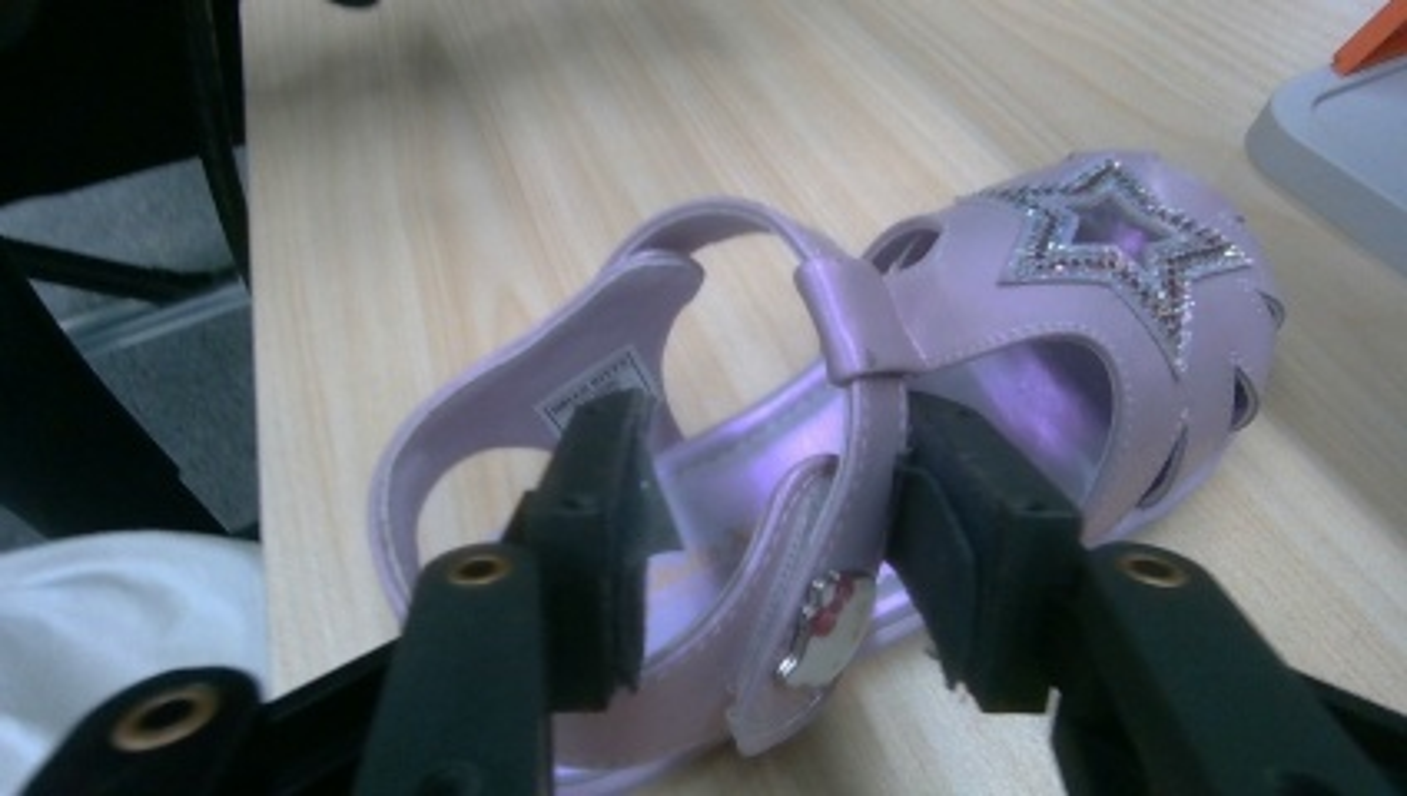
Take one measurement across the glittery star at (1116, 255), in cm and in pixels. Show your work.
Real size ≈ 3.5 cm
Edges: (1010, 189), (1193, 303)
Size in the image = √((1193 - 1010)² + (303 - 189)²) = 216 px
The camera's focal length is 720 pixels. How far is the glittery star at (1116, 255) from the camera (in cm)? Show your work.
Depth = focal length · real size / size in the image = 720 · 3.5 / 216 = 11.7 cm
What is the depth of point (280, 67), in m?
0.27
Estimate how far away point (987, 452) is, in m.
0.08
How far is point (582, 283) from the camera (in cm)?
19.3
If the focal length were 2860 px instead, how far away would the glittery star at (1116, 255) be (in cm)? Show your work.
Depth = focal length · real size / size in the image = 2860 · 3.5 / 216 = 46.3 cm
